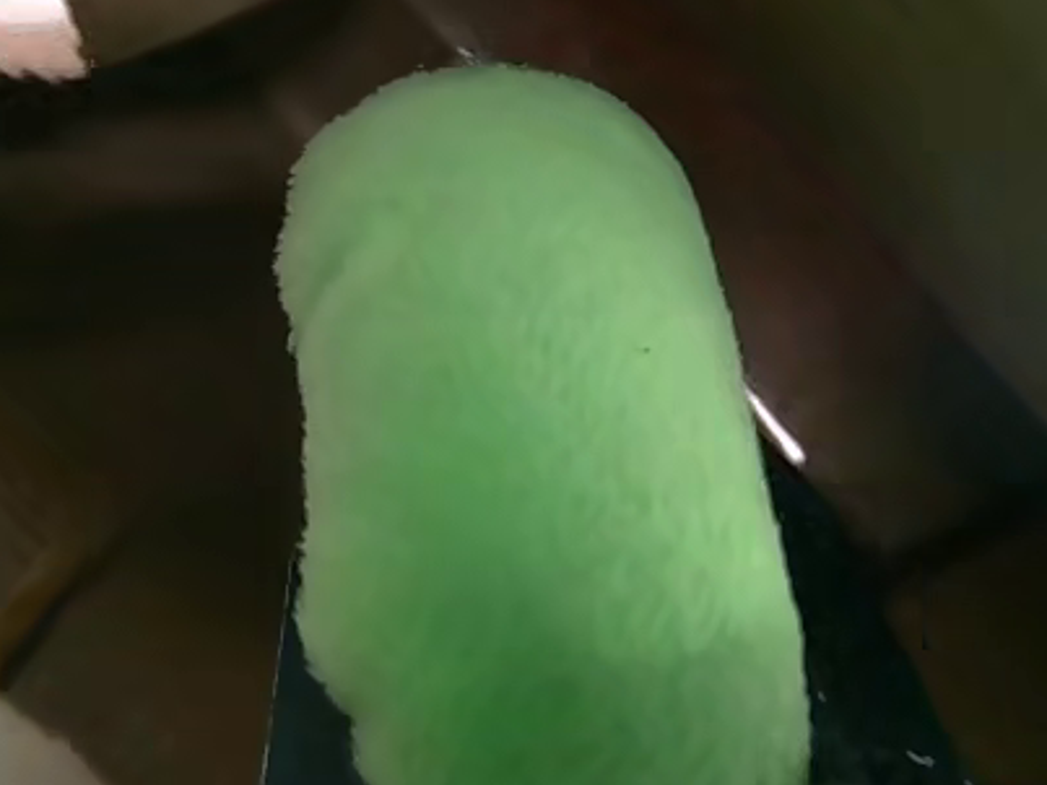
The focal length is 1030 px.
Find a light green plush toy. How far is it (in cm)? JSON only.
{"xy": [546, 619], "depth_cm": 5.1}
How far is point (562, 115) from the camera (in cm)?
6.4
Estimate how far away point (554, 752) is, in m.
0.049
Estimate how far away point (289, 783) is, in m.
0.052
